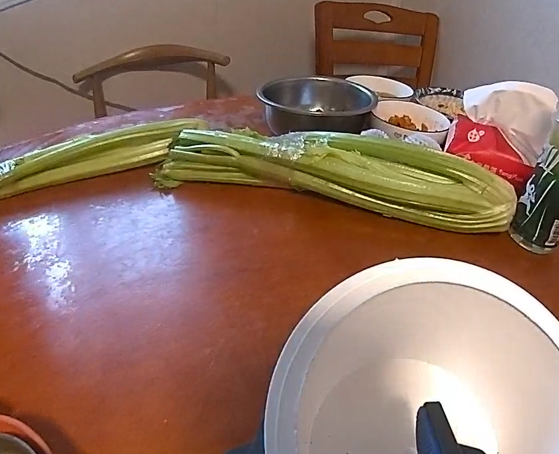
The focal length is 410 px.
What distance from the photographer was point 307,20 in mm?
1284

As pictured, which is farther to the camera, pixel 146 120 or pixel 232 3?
pixel 232 3

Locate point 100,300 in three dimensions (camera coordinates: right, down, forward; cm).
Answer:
(-15.9, 5.7, 33.1)

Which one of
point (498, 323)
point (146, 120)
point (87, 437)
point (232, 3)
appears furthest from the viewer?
point (232, 3)

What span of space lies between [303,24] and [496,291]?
54.14 inches

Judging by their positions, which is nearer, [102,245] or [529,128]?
[102,245]

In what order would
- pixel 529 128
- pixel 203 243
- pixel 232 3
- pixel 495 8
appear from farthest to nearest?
pixel 232 3 → pixel 495 8 → pixel 529 128 → pixel 203 243

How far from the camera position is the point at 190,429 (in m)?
0.242

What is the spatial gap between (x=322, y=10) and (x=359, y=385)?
1.177m

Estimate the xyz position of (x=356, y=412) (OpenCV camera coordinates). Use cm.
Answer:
(2.5, 6.2, 12.5)

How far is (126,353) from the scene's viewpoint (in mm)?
290

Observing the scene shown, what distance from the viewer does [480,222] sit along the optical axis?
393 millimetres

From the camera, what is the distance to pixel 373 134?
470mm

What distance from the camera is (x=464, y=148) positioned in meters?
0.452

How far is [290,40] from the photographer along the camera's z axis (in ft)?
4.296

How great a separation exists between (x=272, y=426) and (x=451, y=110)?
62.2 centimetres

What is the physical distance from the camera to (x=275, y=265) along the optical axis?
1.204 feet

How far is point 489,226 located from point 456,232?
38mm

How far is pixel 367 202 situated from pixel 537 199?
184 millimetres

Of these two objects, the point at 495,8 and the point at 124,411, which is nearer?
the point at 124,411

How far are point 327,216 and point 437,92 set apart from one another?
1.293 ft

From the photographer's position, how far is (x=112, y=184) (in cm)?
47.8

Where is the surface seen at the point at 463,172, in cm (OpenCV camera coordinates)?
(18.7, -6.2, 39.2)
